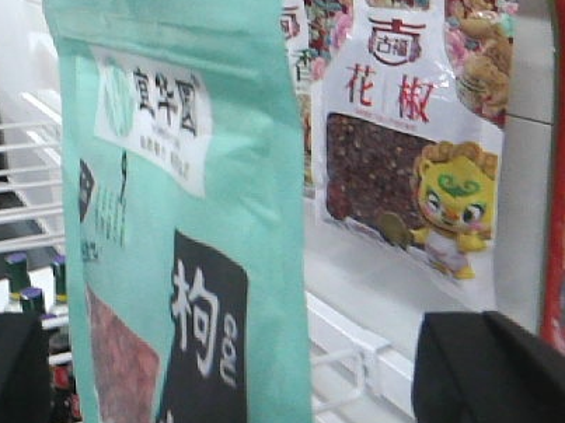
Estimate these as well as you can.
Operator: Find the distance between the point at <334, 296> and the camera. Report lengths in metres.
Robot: Approx. 0.569 m
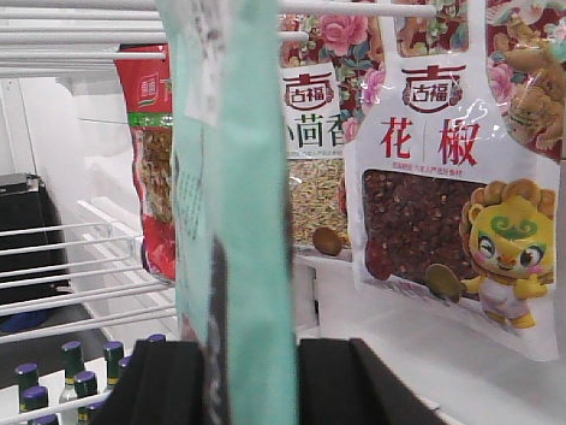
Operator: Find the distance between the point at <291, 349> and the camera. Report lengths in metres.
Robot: Approx. 0.087 m
